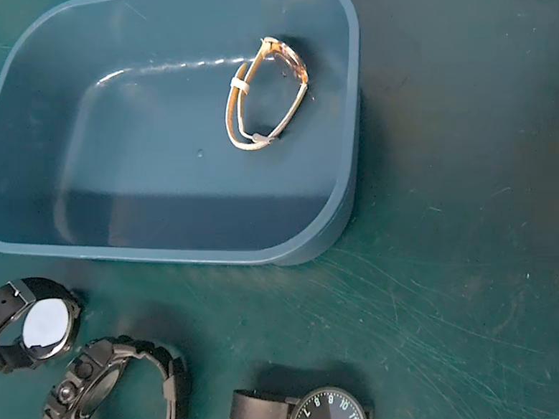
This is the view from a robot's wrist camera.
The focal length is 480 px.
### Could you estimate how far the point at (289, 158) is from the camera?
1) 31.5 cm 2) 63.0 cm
1) 31.5 cm

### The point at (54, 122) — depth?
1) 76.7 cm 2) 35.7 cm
2) 35.7 cm

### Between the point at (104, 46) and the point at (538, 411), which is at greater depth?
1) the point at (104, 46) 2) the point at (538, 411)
1) the point at (104, 46)

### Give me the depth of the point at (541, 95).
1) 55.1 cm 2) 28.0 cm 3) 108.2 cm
2) 28.0 cm

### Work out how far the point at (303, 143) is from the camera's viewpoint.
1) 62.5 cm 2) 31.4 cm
2) 31.4 cm

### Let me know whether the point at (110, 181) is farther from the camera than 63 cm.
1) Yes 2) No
2) No

